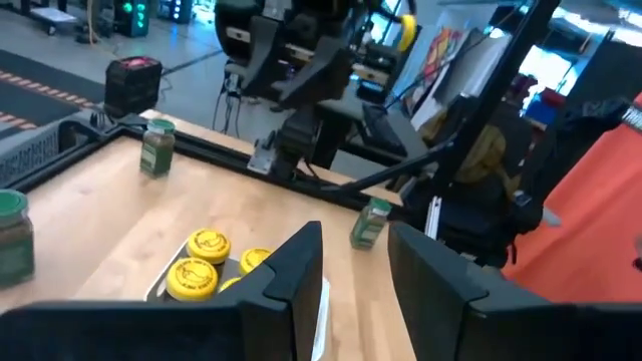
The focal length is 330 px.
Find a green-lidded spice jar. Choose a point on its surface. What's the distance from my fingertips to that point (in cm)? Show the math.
Where the fingertips would meet: pixel (353, 240), depth ≈ 11.0 cm
Green-lidded spice jar: pixel (158, 139), depth ≈ 59.1 cm
Ahead = object depth - fingertip depth = 59.1 - 11.0 = 48.1 cm
Right of the fingertips ≈ -31.1 cm
Down from the fingertips ≈ -10.0 cm
Straight-line distance = √(ahead² + right² + down²) = √(48.1² + (-31.1)² + (-10.0)²) = 58.1 cm
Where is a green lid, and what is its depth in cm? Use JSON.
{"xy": [14, 202], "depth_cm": 33.6}
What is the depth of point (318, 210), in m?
0.746
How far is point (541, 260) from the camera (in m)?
2.198
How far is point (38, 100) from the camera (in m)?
2.315
